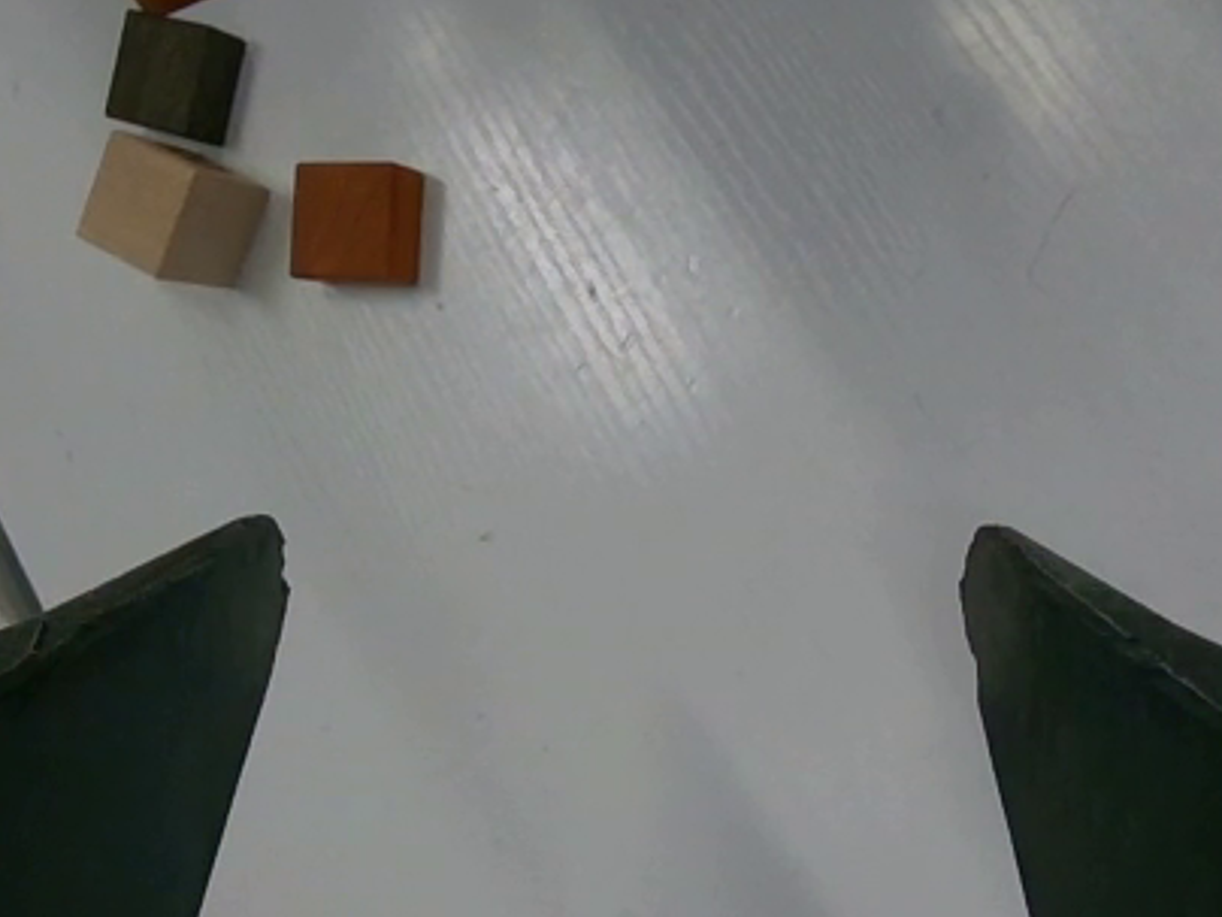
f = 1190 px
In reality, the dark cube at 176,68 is 3.3 cm wide.
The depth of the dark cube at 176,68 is 31.4 cm.
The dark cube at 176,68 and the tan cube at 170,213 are 4.6 cm apart.
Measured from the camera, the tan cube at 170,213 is 29.5 cm away.
